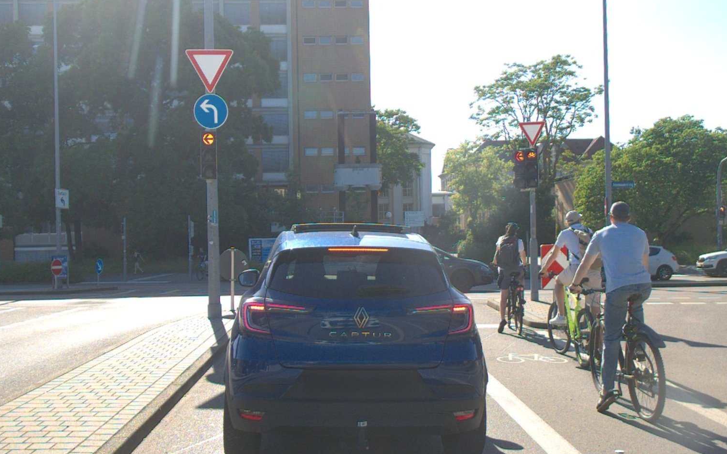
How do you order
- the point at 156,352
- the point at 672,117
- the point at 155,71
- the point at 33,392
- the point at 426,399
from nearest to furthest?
1. the point at 426,399
2. the point at 33,392
3. the point at 156,352
4. the point at 672,117
5. the point at 155,71

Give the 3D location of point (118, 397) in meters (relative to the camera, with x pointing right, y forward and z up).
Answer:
(-2.17, 6.82, -1.44)

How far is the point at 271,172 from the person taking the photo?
261 feet

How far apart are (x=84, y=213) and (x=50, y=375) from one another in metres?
44.1

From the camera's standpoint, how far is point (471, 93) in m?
68.5

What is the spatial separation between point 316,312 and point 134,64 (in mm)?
48958

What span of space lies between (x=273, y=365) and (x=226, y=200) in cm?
4920

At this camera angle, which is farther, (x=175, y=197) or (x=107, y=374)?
(x=175, y=197)

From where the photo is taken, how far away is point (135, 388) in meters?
7.23

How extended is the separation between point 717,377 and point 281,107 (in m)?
73.3

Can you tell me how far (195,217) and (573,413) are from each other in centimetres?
4743

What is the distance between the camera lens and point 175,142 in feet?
167

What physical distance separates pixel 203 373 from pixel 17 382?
1.99m

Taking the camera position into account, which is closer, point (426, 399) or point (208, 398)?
point (426, 399)

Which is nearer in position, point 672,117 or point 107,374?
point 107,374

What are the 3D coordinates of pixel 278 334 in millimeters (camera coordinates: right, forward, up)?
(-536, 4888, -645)

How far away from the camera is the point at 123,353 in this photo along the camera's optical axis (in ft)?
30.6

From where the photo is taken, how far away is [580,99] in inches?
2629

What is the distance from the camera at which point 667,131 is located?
45.0 metres

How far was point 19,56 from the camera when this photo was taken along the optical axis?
4945 centimetres

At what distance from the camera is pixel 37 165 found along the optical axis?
160ft

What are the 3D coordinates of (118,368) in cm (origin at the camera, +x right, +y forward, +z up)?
(-263, 829, -144)

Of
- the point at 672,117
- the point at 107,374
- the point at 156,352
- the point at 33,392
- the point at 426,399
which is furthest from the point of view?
the point at 672,117
